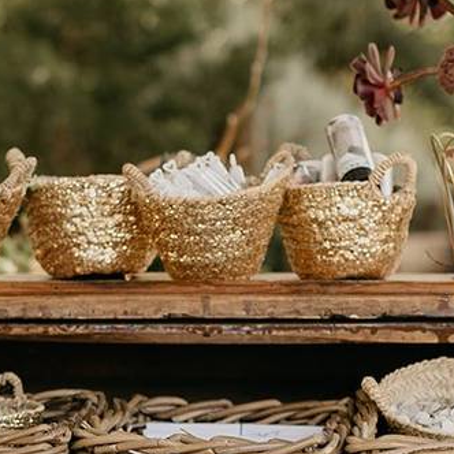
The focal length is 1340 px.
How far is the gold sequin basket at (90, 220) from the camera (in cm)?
212.9
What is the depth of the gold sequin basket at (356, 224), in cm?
203.5
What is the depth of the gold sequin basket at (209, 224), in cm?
203.1
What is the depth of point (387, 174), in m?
2.05
